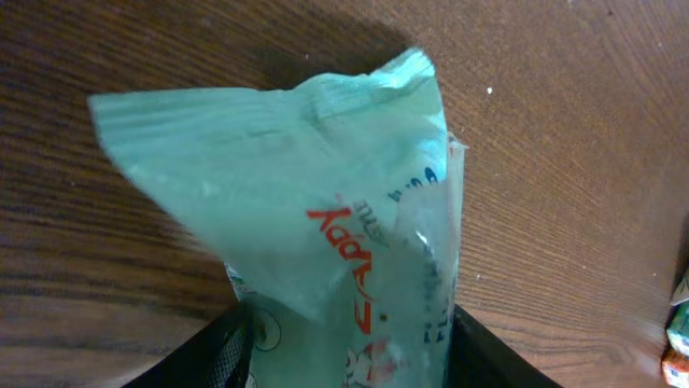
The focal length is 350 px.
**Question:** Depth reading at the packet at (313,205)? Round it.
**Answer:** 8 cm.

**Question:** Looking at this photo, what's the depth of the spot at pixel (504,364)? Round it.
**Answer:** 6 cm.

**Question:** Under 20 cm from the camera, the spot at pixel (335,129)?
**Answer:** Yes.

**Question:** Could you estimate how far the spot at pixel (496,221) is from the camera? Round it.
**Answer:** 15 cm.

**Question:** camera to the spot at pixel (537,109) distance pls
Round it.
**Answer:** 15 cm.

**Question:** distance from camera to the spot at pixel (287,366)? Round it.
**Answer:** 8 cm.

**Question:** Depth reading at the spot at pixel (258,127)? Round it.
**Answer:** 8 cm.

**Question:** Quick one: depth of the spot at pixel (390,77)? Round it.
**Answer:** 10 cm.

